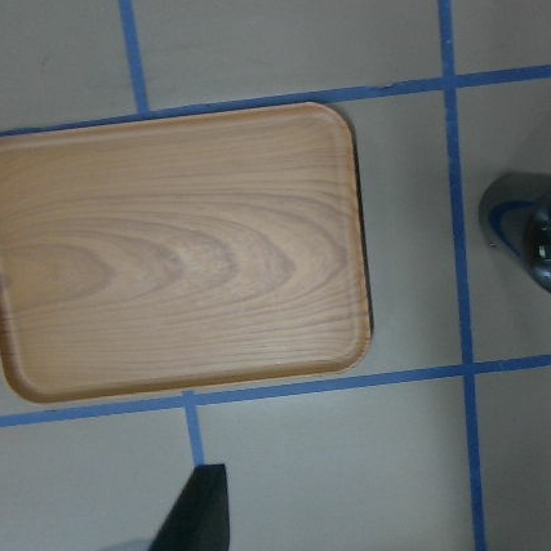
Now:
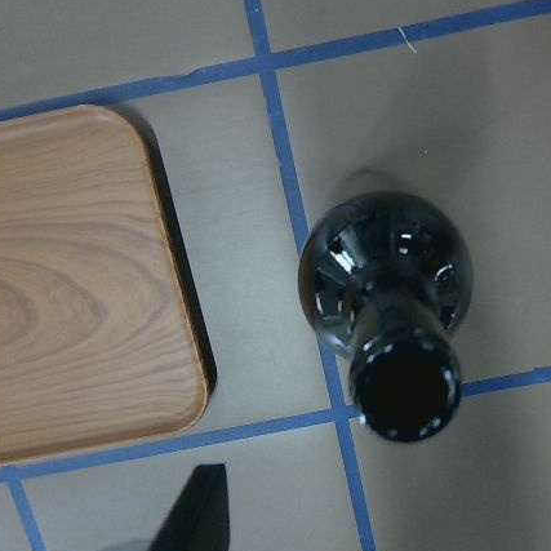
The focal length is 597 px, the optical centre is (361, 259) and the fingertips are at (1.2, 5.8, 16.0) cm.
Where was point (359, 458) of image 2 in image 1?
[478, 410]
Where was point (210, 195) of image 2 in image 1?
[391, 182]
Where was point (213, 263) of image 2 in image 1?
[383, 237]
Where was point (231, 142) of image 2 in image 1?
[414, 141]
